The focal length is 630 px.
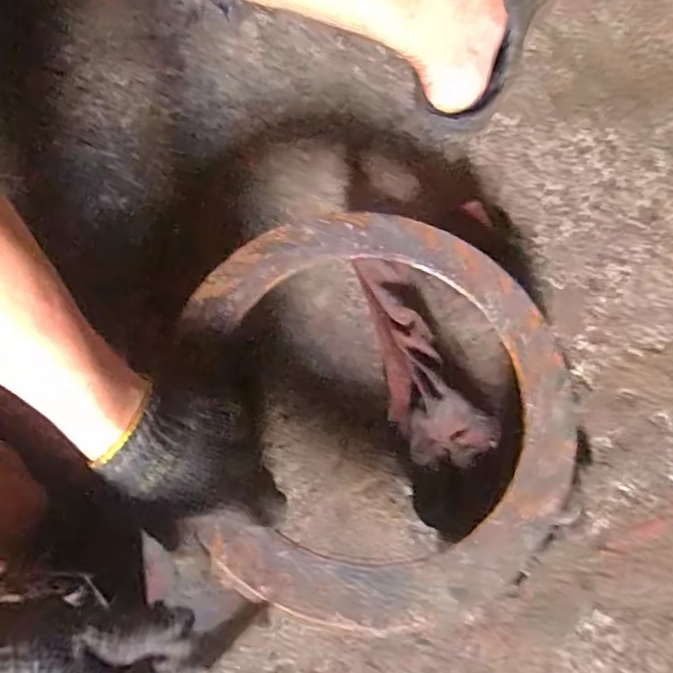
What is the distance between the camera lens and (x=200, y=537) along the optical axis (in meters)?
0.451

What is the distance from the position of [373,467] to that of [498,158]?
35.9 centimetres

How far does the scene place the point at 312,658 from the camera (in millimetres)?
536

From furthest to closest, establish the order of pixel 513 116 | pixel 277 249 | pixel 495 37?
pixel 513 116 > pixel 495 37 > pixel 277 249

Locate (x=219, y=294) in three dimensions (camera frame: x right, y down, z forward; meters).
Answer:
(-0.099, -0.036, 0.531)

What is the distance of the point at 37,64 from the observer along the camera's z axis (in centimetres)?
74.0

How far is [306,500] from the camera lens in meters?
0.572

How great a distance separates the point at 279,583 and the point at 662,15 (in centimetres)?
77.2

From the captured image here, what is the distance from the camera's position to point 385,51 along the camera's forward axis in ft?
2.344

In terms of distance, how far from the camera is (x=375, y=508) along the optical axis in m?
0.569

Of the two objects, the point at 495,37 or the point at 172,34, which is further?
the point at 172,34

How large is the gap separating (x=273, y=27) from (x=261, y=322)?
1.219 ft

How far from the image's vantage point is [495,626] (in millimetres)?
539

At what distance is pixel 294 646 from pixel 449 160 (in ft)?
1.663

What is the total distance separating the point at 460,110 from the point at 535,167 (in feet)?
0.341

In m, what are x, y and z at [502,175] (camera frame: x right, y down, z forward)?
(0.179, -0.173, 0.676)

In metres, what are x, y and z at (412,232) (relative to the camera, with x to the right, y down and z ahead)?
(0.069, -0.095, 0.575)

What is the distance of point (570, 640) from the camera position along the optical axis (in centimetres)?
53.6

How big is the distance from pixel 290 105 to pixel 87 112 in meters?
0.234

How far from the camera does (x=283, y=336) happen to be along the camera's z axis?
61.2 cm

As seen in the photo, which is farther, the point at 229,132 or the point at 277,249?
the point at 229,132

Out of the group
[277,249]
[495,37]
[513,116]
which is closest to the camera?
[277,249]

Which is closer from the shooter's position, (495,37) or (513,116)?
(495,37)
